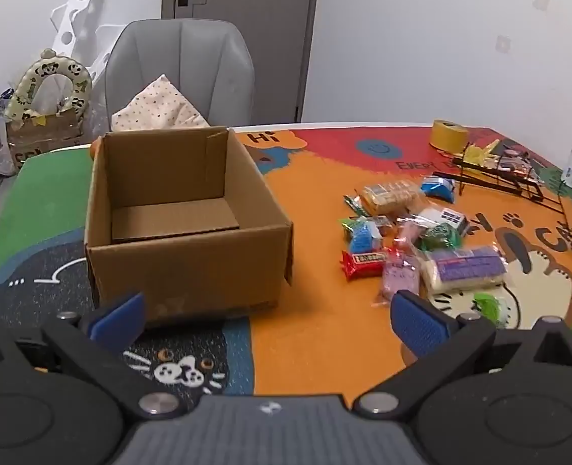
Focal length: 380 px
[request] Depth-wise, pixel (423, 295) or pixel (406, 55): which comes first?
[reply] pixel (423, 295)
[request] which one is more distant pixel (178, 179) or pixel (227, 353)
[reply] pixel (178, 179)
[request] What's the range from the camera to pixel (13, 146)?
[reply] 1.4 meters
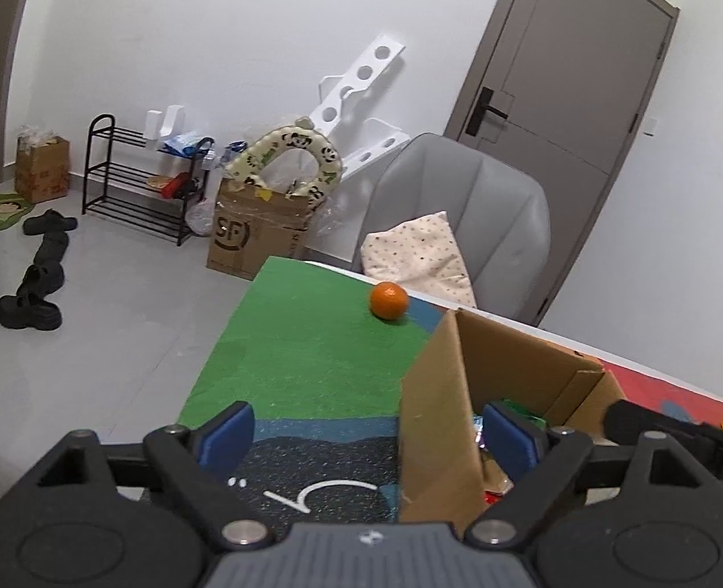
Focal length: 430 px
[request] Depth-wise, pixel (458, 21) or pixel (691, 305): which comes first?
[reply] pixel (691, 305)
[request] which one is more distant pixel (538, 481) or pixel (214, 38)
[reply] pixel (214, 38)
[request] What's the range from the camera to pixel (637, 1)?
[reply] 1.4 meters
